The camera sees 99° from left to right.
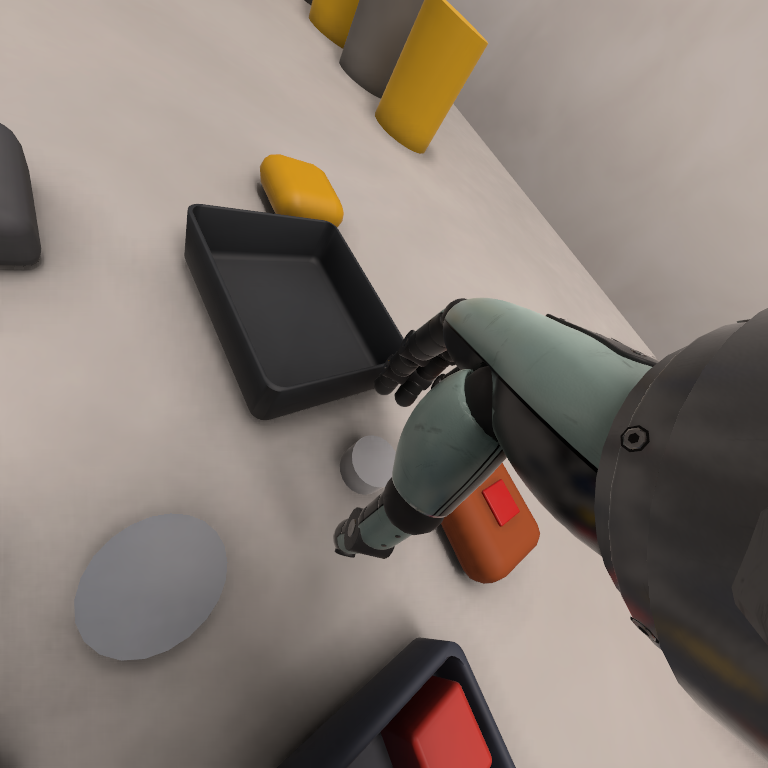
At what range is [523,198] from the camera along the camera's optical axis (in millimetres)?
907

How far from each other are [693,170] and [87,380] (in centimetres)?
167.7

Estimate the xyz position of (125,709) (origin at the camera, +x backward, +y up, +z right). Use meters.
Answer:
(-0.129, -0.129, -0.102)

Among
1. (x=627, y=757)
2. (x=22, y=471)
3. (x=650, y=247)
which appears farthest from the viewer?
(x=650, y=247)

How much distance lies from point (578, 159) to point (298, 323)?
1633 mm

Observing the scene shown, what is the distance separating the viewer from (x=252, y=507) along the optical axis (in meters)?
0.186

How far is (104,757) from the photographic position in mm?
121

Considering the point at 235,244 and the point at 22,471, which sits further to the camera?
the point at 235,244

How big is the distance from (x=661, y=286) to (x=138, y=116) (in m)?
1.551

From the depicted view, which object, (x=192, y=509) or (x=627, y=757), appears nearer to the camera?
(x=192, y=509)

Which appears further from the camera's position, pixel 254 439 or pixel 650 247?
pixel 650 247

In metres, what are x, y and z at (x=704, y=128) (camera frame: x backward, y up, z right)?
(-1.063, 0.835, 1.048)

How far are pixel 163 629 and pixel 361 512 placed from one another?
9.1 centimetres

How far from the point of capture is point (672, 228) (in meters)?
1.158

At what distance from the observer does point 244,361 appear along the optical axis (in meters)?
0.196

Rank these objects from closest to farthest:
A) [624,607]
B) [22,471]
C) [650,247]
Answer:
[22,471]
[624,607]
[650,247]

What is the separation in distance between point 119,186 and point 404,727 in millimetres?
386

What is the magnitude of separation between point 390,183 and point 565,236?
1247mm

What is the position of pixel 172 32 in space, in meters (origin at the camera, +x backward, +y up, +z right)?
(-0.401, 0.434, -0.261)

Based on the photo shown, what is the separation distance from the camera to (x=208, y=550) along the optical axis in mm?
149

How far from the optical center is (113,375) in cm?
18.4

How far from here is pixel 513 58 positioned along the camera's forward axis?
4.801 feet

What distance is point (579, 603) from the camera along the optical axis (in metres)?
0.275
